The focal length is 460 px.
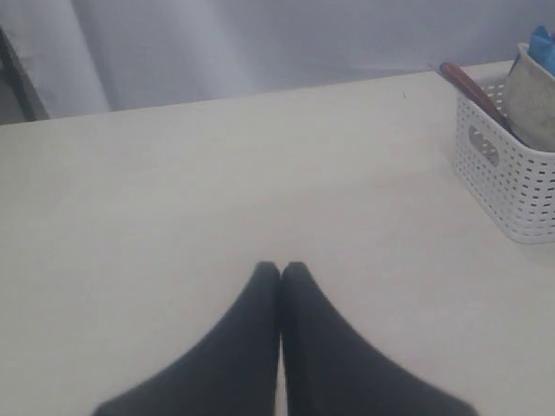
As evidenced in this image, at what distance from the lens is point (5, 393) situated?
306 mm

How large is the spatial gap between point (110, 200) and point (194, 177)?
87mm

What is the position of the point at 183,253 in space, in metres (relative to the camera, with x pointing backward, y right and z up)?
(-0.397, -0.080, -0.038)

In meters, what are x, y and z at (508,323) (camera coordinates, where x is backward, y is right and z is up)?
(-0.313, 0.155, -0.077)

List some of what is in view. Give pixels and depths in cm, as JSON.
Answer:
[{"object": "dark stand leg", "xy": [11, 64], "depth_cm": 73.0}, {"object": "basket", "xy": [536, 195], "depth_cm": 34.6}]

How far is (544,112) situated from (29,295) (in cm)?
42.6

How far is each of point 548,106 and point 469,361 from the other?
200 mm

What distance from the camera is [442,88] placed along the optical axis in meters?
0.613

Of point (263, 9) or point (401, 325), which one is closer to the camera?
point (401, 325)

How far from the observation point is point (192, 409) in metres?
0.055

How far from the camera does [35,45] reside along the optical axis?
0.672 metres

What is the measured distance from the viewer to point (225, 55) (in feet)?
2.231

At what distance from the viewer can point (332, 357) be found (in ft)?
0.239

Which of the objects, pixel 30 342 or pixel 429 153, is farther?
pixel 429 153

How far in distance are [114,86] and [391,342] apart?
0.577 metres

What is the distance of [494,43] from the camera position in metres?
0.703

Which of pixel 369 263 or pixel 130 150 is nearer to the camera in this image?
pixel 369 263

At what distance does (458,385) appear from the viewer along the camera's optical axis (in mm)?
282
